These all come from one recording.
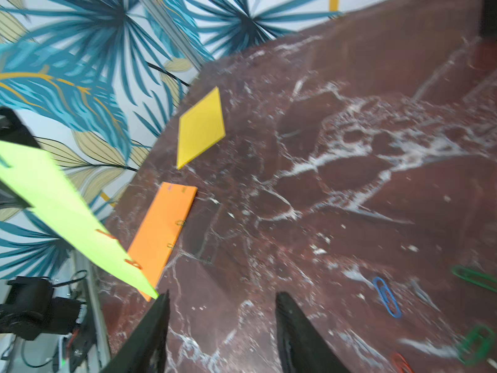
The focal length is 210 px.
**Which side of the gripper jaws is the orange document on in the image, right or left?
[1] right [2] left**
[2]

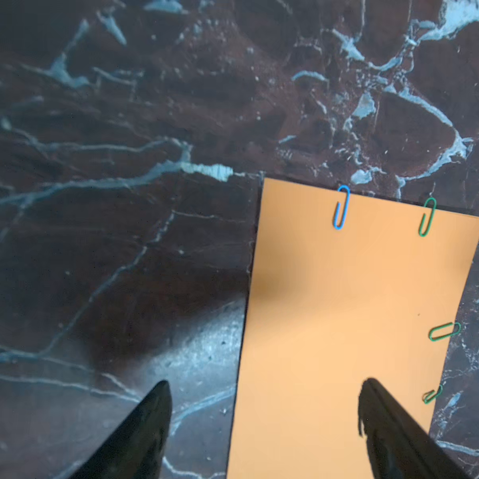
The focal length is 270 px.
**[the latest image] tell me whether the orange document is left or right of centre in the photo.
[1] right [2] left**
[1]

